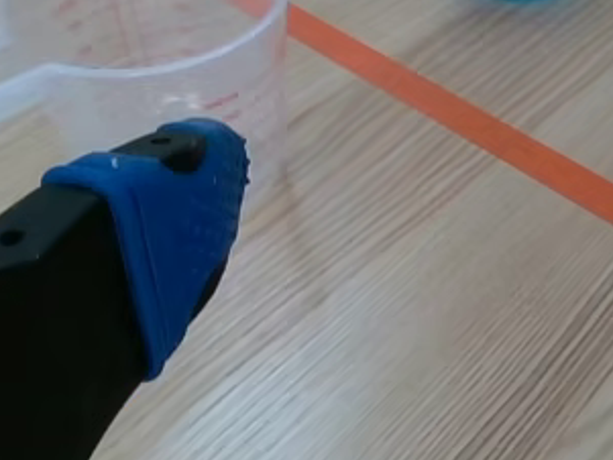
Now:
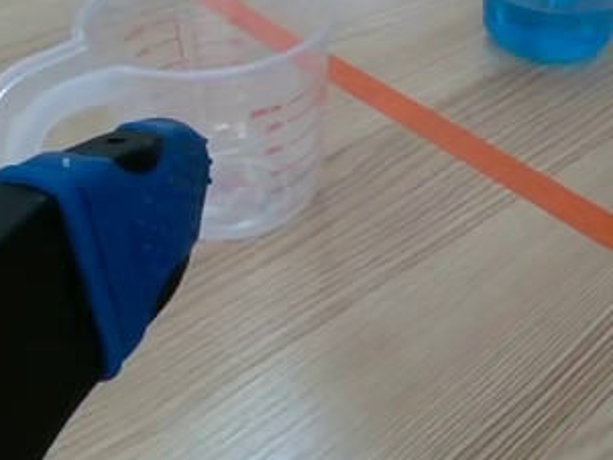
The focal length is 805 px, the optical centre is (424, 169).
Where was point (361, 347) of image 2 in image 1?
[342, 344]
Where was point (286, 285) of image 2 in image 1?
[256, 278]
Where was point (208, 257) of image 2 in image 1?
hidden
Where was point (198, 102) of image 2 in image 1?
[148, 101]
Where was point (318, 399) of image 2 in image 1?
[302, 408]
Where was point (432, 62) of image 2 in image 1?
[394, 3]
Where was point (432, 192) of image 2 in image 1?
[405, 158]
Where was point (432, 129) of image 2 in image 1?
[399, 84]
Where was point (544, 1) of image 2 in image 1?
out of view
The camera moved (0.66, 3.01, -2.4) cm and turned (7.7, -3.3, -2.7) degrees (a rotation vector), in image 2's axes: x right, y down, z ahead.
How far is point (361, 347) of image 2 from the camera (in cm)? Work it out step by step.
Match in image 1: (342, 344)
Lens distortion: small
Corrected for the turn = (342, 344) rotated by (-7.7, 3.3, 2.7) degrees = (375, 457)
Parallax in y = 457 - 347 = 110 px
Pixels from centre = 457 - 169 = 288 px
Depth = (focal length × move down - pixels from centre × move ahead) / parallax = (805 × 3.01 - 288 × (-2.4)) / 110 = (2423.05 - (-691.2)) / 110 = 3114.25 / 110 = 28.3 cm
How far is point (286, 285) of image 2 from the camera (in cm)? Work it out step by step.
Match in image 1: (256, 278)
Lens distortion: small
Corrected for the turn = (256, 278) rotated by (-7.7, 3.3, 2.7) degrees = (292, 382)
Parallax in y = 382 - 285 = 97 px
Pixels from centre = 382 - 169 = 213 px
Depth = (focal length × move down - pixels from centre × move ahead) / parallax = (805 × 3.01 - 213 × (-2.4)) / 97 = (2423.05 - (-511.2)) / 97 = 2934.25 / 97 = 30.2 cm
